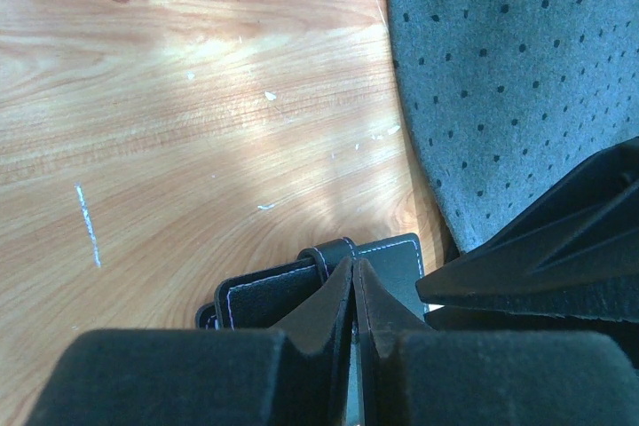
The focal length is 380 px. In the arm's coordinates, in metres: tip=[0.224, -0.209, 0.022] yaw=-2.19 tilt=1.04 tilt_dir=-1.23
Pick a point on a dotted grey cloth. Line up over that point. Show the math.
Dotted grey cloth: at (533, 77)
Going straight down, the gripper lands at: (351, 264)
Gap right in the picture ≈ 0.125 m
Gap up in the picture ≈ 0.093 m
Picture right, in the arm's axes = (cos(yaw), sin(yaw)) = (cos(-2.19), sin(-2.19)) = (-0.580, -0.814)
Picture up, in the arm's axes = (-sin(yaw), cos(yaw)) = (0.814, -0.580)
Move = gap right · picture right + gap up · picture up = 0.125 · (-0.580, -0.814) + 0.093 · (0.814, -0.580) = (0.003, -0.156) m
New position = tip + move = (0.224, -0.209) + (0.003, -0.156) = (0.227, -0.365) m
Length of the move = √(0.003² + (-0.156)²) = 0.156 m
Lined up before the move (within 0.02 m)? 0.156 ≥ 0.02, so no
